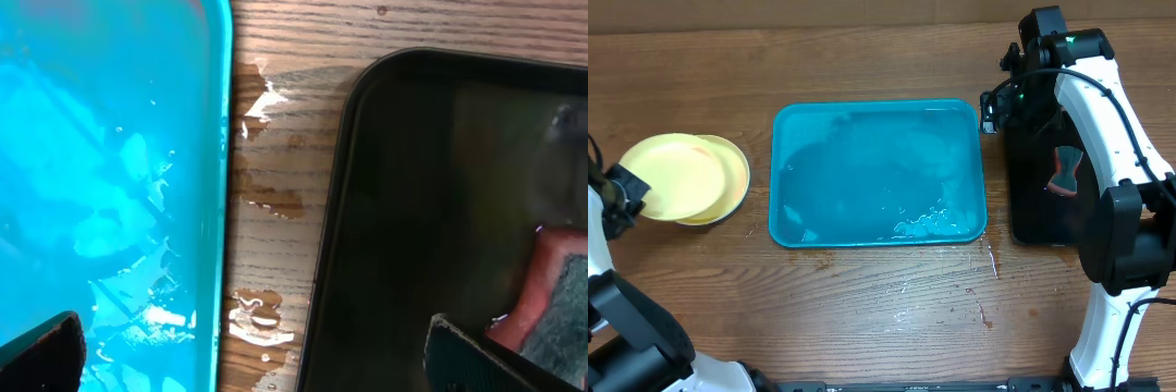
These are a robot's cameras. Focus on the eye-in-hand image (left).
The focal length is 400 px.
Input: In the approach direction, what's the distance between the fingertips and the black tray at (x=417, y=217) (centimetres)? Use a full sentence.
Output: The forward distance from the fingertips along the gripper's axis to the black tray at (x=417, y=217) is 9.4 centimetres.
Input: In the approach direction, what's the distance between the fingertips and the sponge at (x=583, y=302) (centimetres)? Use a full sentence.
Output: The forward distance from the fingertips along the gripper's axis to the sponge at (x=583, y=302) is 5.8 centimetres.
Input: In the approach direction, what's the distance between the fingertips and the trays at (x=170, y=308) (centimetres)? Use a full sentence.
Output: The forward distance from the fingertips along the gripper's axis to the trays at (x=170, y=308) is 10.4 centimetres.
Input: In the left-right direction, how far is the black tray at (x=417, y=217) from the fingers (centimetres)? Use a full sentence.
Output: The lateral shift required before the jaws line up with the black tray at (x=417, y=217) is 7.7 centimetres right.
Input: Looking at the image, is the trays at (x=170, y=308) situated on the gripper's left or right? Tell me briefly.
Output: Measured against the claw, the trays at (x=170, y=308) lie left.
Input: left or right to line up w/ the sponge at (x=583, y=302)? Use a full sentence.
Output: In this image, the sponge at (x=583, y=302) sits on the gripper's right.
